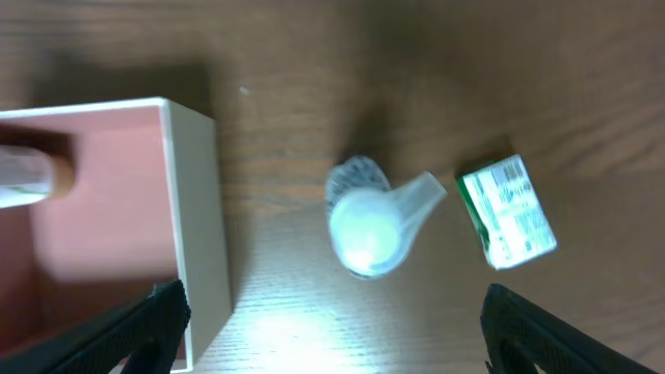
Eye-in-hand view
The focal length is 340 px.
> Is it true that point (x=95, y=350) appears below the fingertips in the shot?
yes
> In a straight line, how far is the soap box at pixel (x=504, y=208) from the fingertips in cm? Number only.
24.2
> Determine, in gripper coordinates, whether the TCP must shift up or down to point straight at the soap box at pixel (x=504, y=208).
down
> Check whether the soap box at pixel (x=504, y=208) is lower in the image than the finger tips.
no
